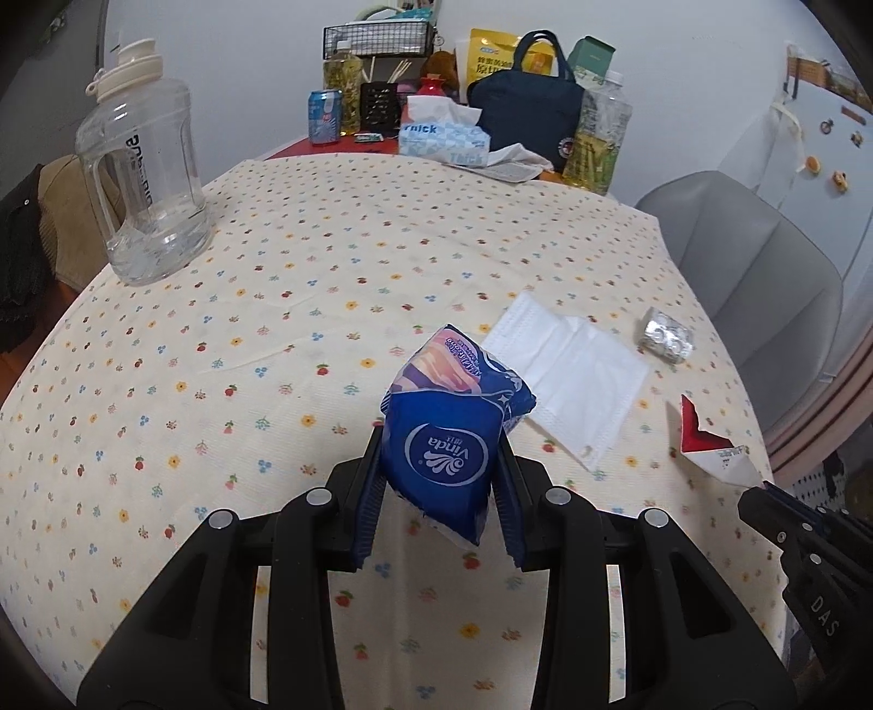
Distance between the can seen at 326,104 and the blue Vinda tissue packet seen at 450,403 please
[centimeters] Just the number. 63.7
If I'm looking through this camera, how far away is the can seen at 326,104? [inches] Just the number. 18.9
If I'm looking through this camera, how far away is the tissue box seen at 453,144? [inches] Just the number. 17.2
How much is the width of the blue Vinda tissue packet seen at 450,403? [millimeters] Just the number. 40
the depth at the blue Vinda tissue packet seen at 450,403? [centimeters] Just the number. 10.8
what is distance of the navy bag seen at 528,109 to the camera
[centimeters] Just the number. 47.1
